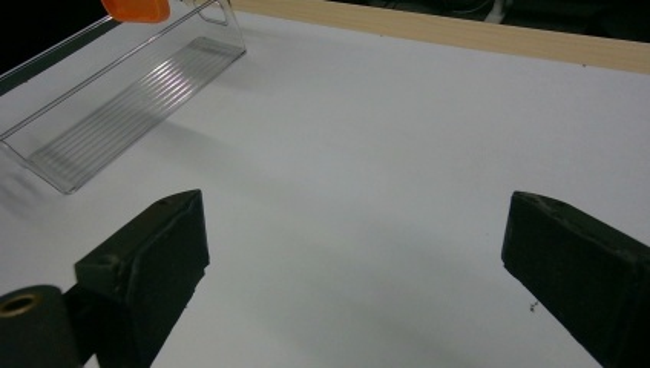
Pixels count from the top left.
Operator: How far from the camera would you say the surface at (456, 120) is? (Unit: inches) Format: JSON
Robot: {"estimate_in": 11.3}
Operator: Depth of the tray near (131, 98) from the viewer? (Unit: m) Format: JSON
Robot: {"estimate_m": 0.378}
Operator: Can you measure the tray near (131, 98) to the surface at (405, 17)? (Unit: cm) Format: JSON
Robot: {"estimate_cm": 35.5}
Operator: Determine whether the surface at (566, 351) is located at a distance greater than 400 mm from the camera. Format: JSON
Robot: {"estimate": false}
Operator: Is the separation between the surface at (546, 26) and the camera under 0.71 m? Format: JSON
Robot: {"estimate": false}
